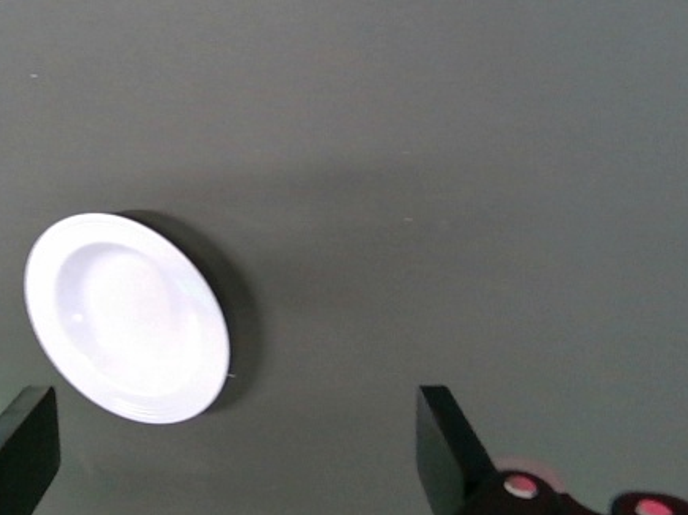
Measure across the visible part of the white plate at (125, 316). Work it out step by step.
Actual span ≈ 21.9 cm
Edge pixels: (43, 234), (211, 402)
Apparent span = √((211 − 43)² + (402 − 234)²) = 238 px
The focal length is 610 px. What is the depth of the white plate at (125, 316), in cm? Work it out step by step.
Depth = focal length × actual span ÷ apparent span = 610 × 21.9 ÷ 238 = 56.1 cm
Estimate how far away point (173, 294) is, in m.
0.563
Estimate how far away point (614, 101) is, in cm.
39.3
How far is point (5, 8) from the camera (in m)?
0.544
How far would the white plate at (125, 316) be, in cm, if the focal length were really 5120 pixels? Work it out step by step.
Depth = focal length × actual span ÷ apparent span = 5120 × 21.9 ÷ 238 = 471.1 cm
